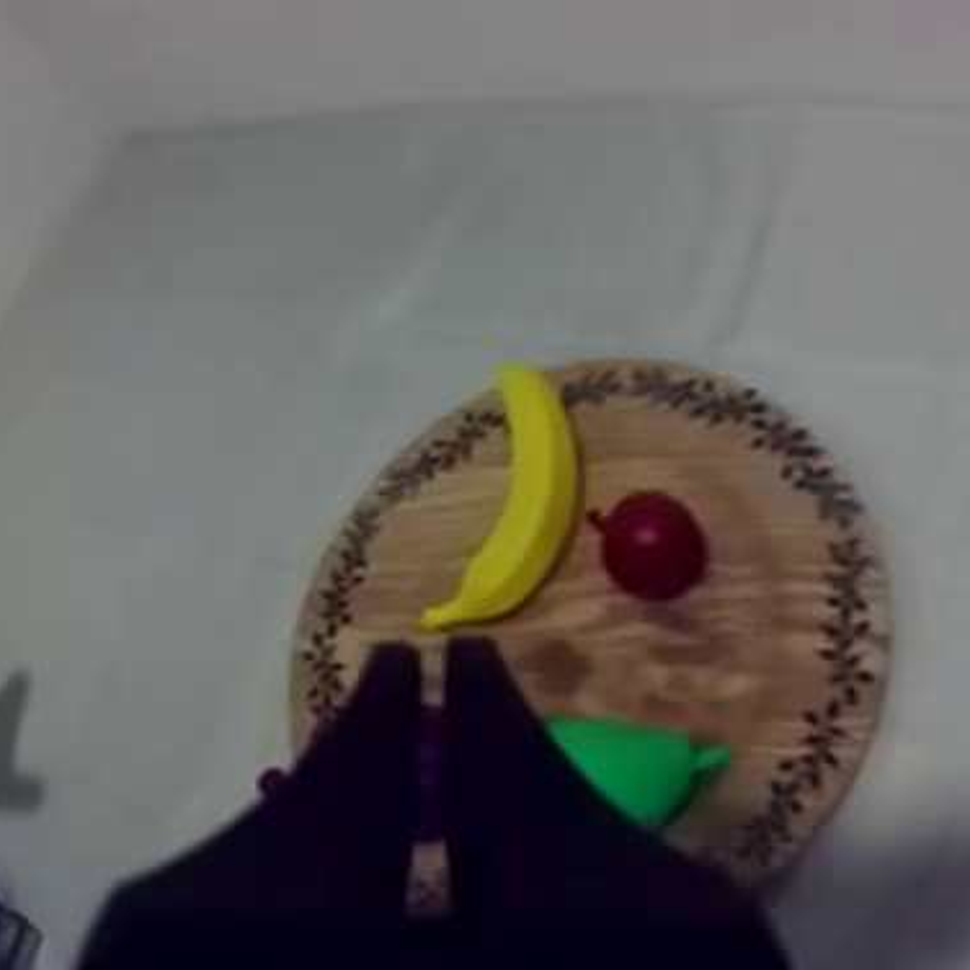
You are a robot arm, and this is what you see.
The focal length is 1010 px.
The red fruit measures 47 mm across.
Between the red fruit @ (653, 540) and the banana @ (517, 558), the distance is 72 mm.
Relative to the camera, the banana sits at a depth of 482 mm.
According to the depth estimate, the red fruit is 443 mm from the camera.
